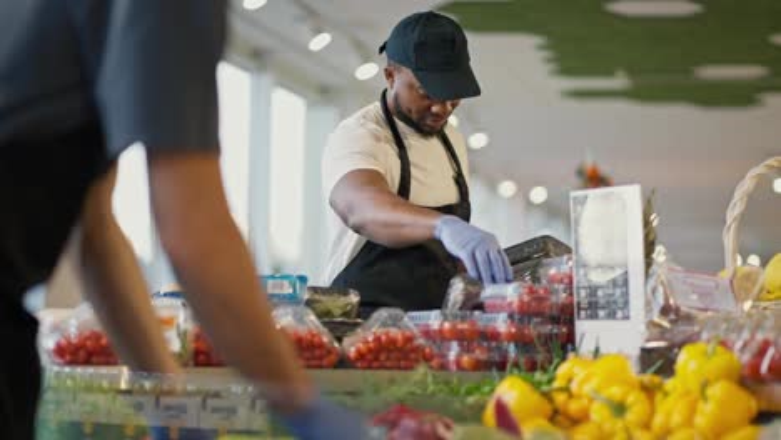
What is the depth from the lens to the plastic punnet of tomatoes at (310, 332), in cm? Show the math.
Edges: (285, 303), (330, 368)
Actual size parallel to the image plane ≈ 18.0 cm
Size in the image = sqrt((330 - 285)^2 + (368 - 303)^2) = 79 px
Focal length ≈ 1380 px
Depth = focal length * actual size / size in the image = 1380 * 18.0 / 79 = 314.4 cm
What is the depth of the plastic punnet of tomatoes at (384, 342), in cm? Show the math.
Edges: (341, 345), (427, 346)
Actual size parallel to the image plane ≈ 19.9 cm
Size in the image = sqrt((427 - 341)^2 + (346 - 345)^2) = 86 px
Depth = focal length * actual size / size in the image = 1380 * 19.9 / 86 = 319.3 cm
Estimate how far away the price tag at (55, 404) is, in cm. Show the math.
Edges: (38, 408), (74, 408)
Actual size parallel to the image plane ≈ 6.2 cm
Size in the image = 74 - 38 = 36 px
Depth = focal length * actual size / size in the image = 1380 * 6.2 / 36 = 237.7 cm
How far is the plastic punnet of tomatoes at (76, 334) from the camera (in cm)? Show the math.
Edges: (82, 303), (115, 364)
Actual size parallel to the image plane ≈ 15.2 cm
Size in the image = sqrt((115 - 82)^2 + (364 - 303)^2) = 69 px
Depth = focal length * actual size / size in the image = 1380 * 15.2 / 69 = 304.0 cm
